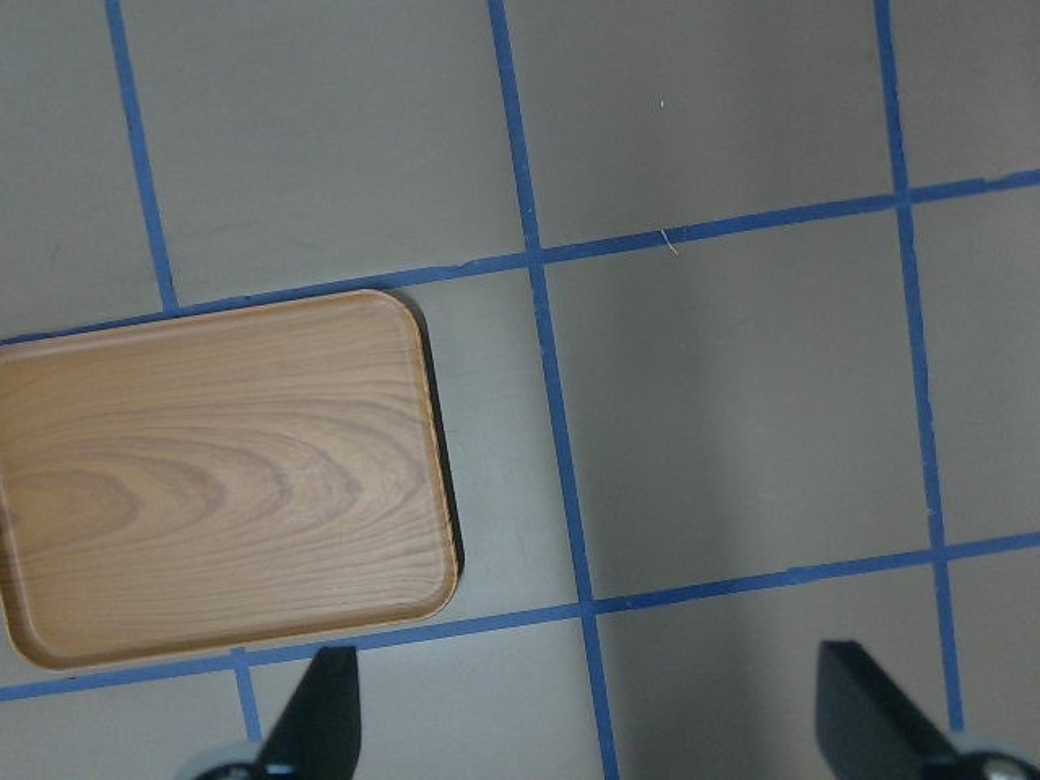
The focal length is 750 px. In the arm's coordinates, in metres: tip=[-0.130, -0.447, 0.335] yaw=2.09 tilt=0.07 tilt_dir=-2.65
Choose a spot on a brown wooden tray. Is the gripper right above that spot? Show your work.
Brown wooden tray: at (221, 480)
Going straight down, the gripper lands at: (546, 454)
Gap right in the picture ≈ -0.220 m
Gap up in the picture ≈ -0.012 m
Picture right, in the arm's axes = (cos(yaw), sin(yaw)) = (cos(2.09), sin(2.09)) = (-0.496, 0.868)
Picture up, in the arm's axes = (-sin(yaw), cos(yaw)) = (-0.868, -0.496)
Move = gap right × picture right + gap up × picture up = -0.220 × (-0.496, 0.868) + (-0.012) × (-0.868, -0.496) = (0.120, -0.185) m
Target = tip + move = (-0.130, -0.447) + (0.120, -0.185) = (-0.010, -0.632) m
Length of the move = √(0.120² + (-0.185)²) = 0.221 m
Lined up (within 0.02 m)? 0.221 ≥ 0.02, so no
